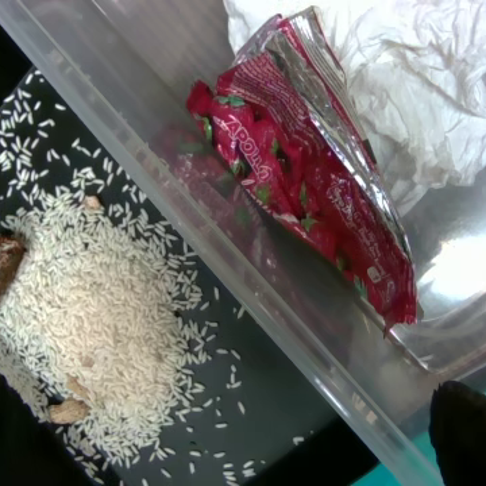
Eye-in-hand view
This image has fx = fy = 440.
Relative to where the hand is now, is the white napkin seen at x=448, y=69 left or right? right
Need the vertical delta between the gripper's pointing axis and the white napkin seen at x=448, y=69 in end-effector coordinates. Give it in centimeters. up: 5.9 cm
